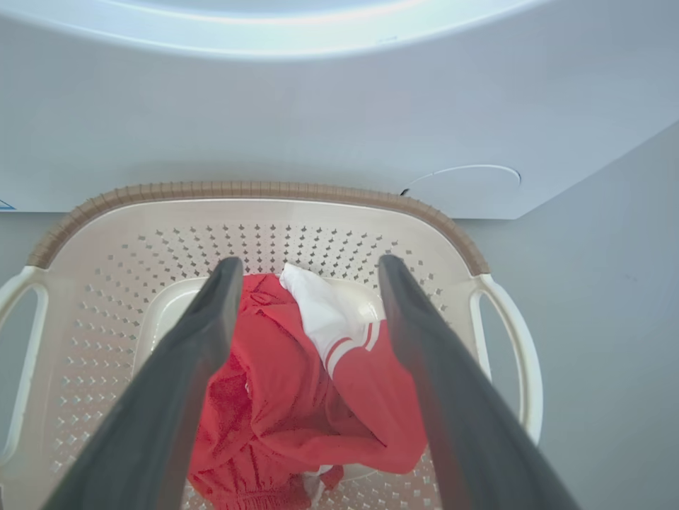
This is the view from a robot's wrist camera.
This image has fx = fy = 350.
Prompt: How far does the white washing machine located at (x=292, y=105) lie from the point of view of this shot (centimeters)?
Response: Its depth is about 20.3 centimeters.

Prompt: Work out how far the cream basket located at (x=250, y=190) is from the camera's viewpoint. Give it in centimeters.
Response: The depth is 23.8 centimeters.

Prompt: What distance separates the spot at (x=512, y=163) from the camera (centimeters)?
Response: 27.7 centimeters from the camera.

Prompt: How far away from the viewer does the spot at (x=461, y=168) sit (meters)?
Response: About 0.278 meters from the camera.

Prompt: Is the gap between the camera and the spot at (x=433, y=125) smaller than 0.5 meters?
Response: yes

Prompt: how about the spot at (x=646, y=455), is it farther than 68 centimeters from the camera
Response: no

